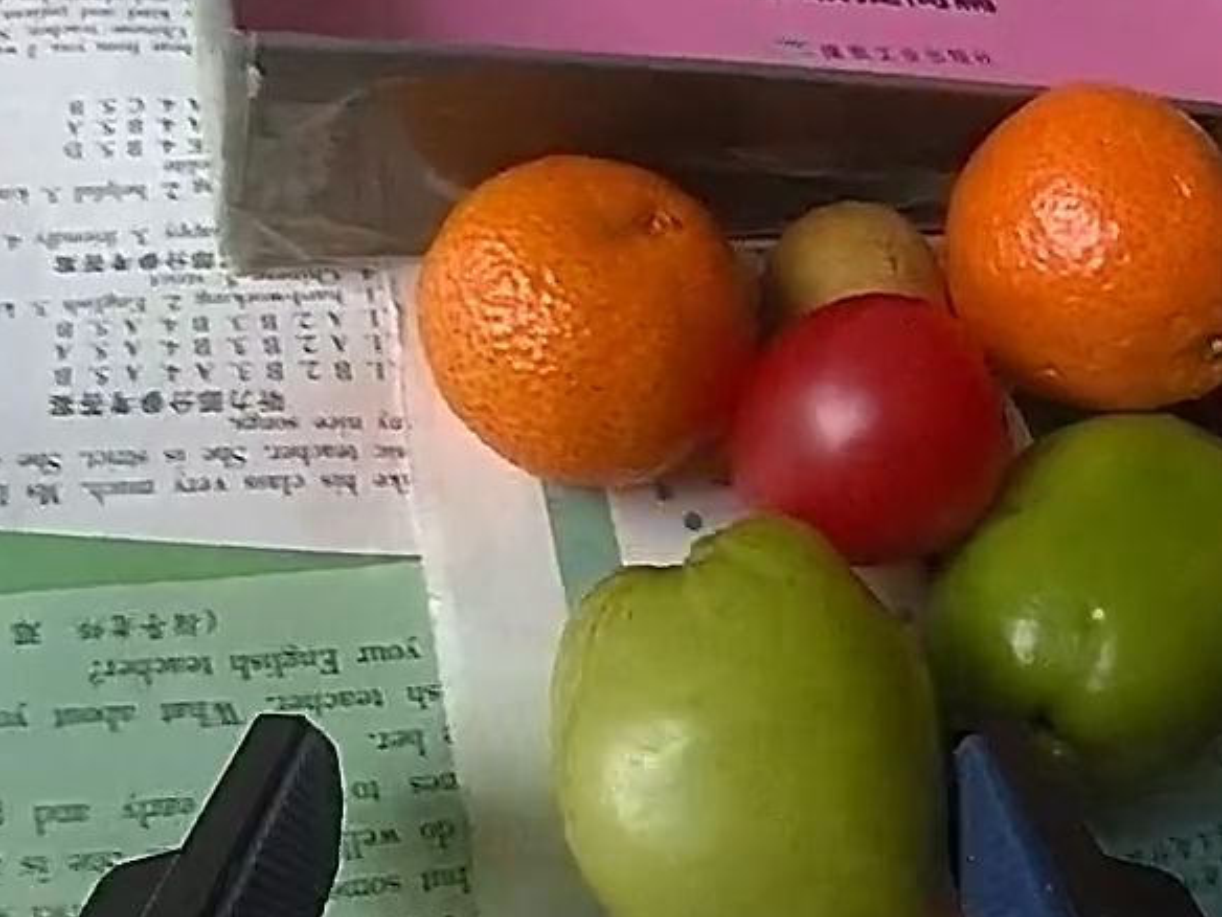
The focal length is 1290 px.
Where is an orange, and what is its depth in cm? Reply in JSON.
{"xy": [1105, 269], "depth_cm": 14.6}
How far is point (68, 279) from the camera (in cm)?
15.4
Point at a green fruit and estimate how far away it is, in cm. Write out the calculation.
Pixel: (745, 721)
Edge pixels: (574, 852), (931, 707)
Apparent size = sqrt((931 - 574)^2 + (852 - 707)^2) = 385 px
Real size: about 3.5 cm
Depth = focal length * real size / apparent size = 1290 * 3.5 / 385 = 11.7 cm
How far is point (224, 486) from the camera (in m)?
0.14
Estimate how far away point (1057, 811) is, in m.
0.10
